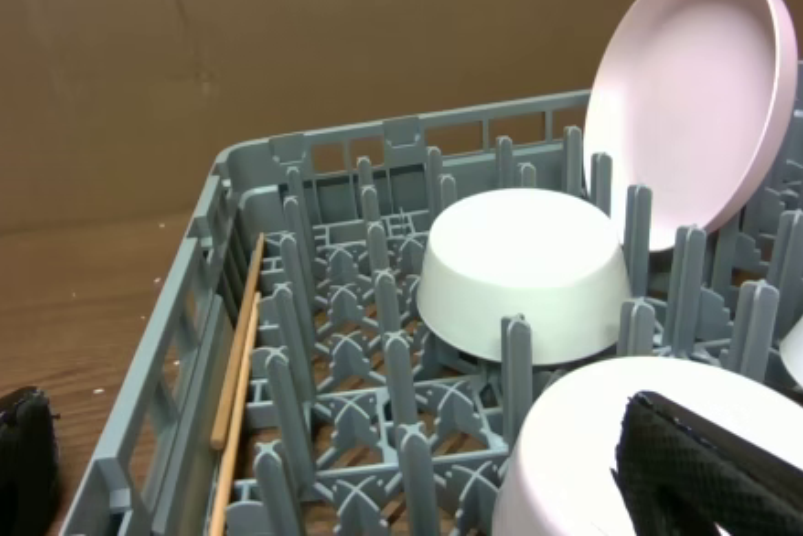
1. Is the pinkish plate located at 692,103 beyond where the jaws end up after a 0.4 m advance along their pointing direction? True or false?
false
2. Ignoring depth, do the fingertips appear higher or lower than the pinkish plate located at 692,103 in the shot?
lower
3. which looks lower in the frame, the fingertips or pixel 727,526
pixel 727,526
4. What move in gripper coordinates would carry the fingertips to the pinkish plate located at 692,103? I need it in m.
0.234 m right; 0.030 m down; 0.312 m forward
